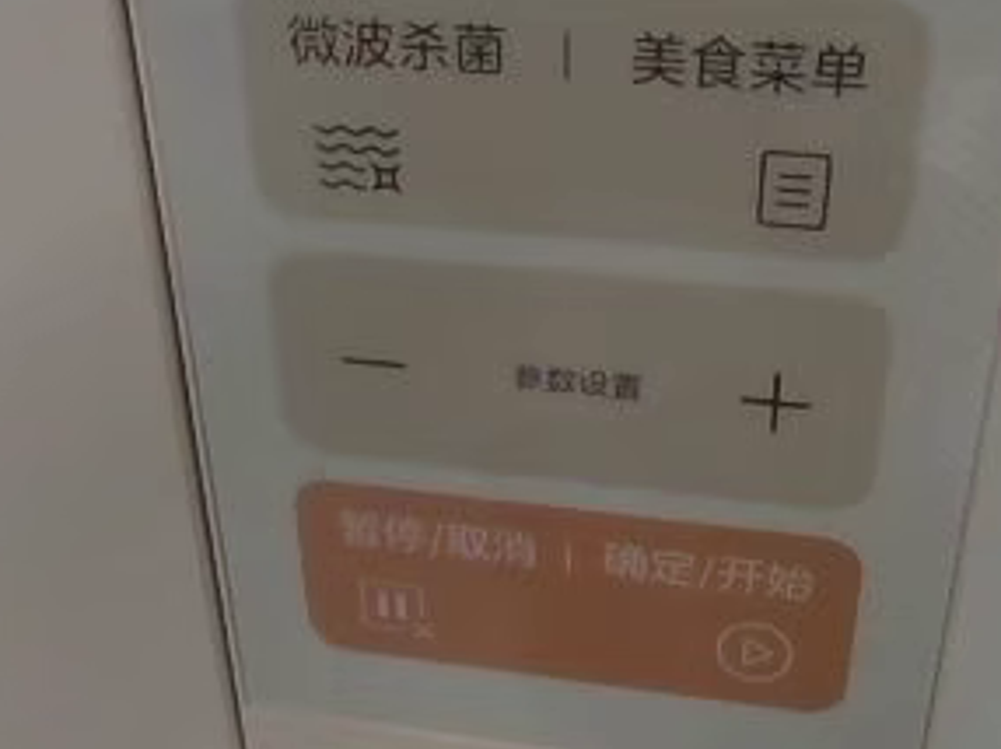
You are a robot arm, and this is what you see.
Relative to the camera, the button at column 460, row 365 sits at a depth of 13.3 cm.
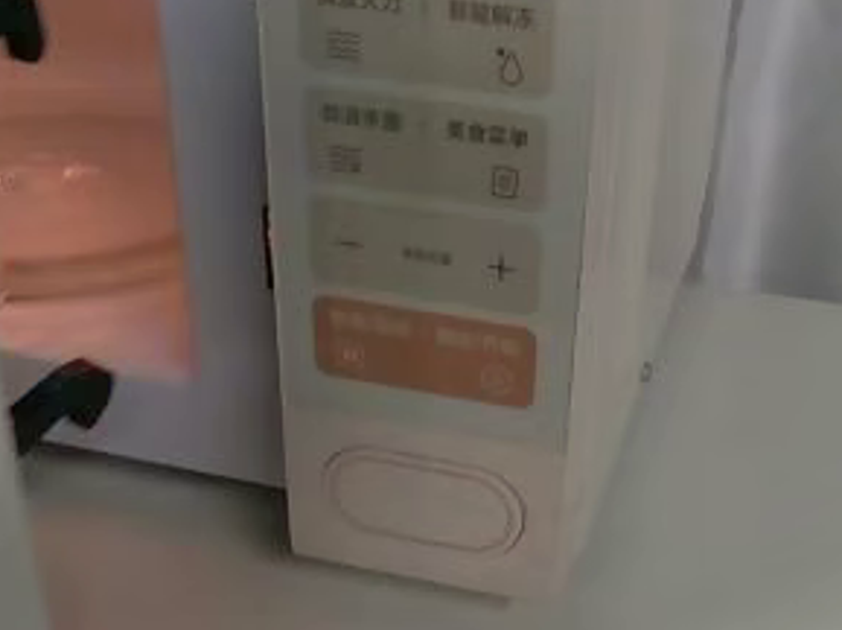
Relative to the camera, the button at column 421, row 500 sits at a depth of 31.5 cm.
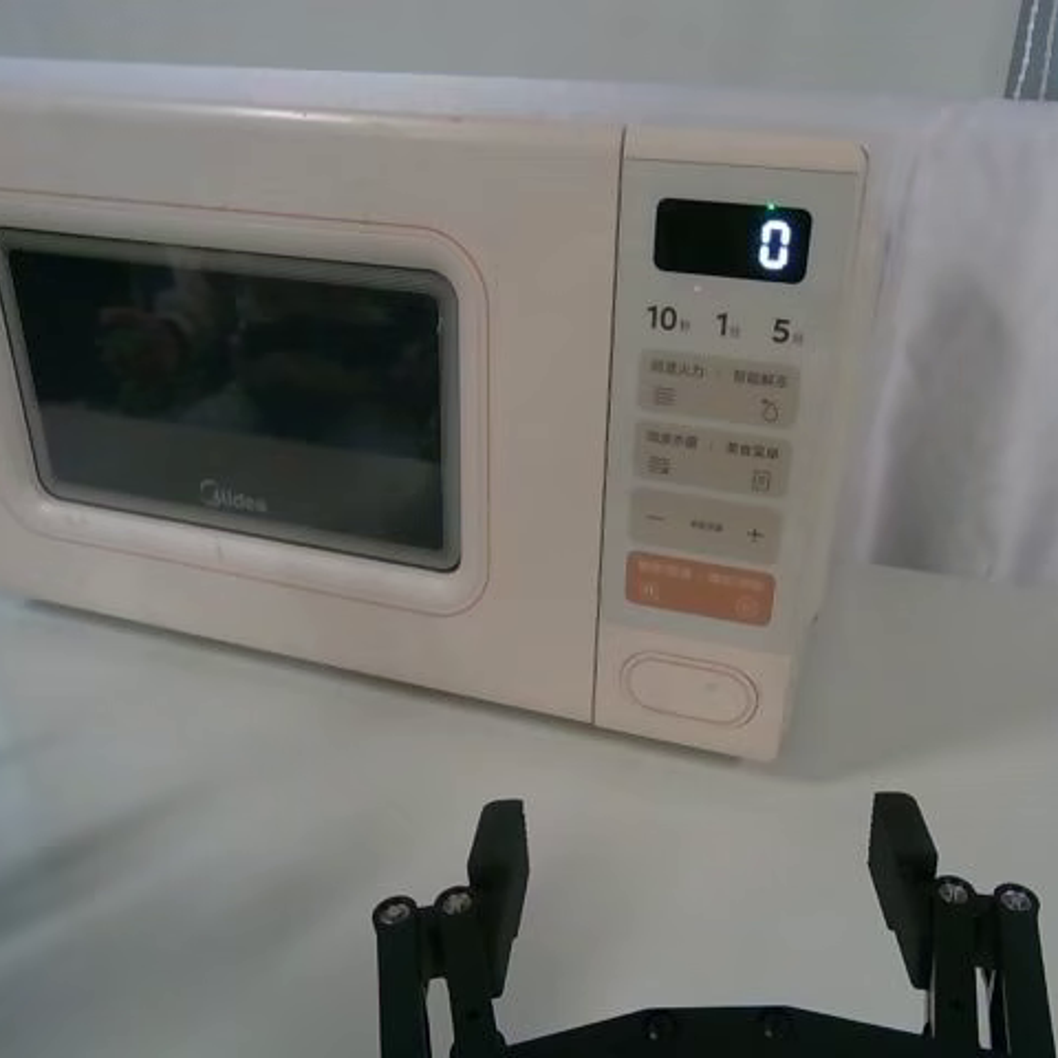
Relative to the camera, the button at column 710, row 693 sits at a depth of 35.8 cm.
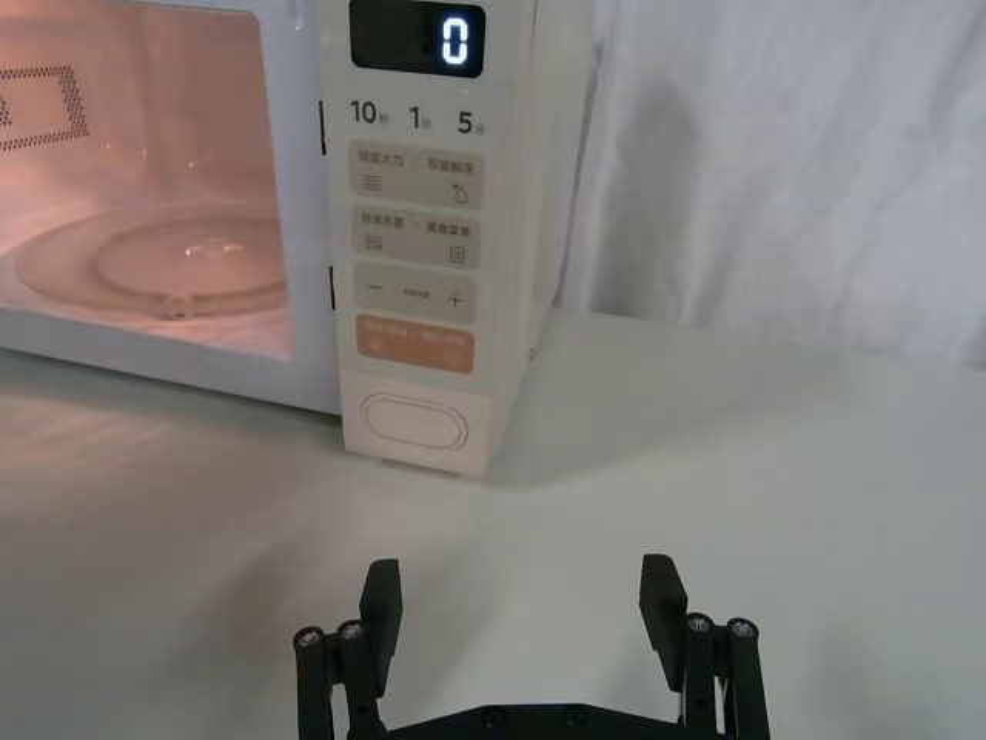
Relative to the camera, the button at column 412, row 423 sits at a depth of 31.7 cm.
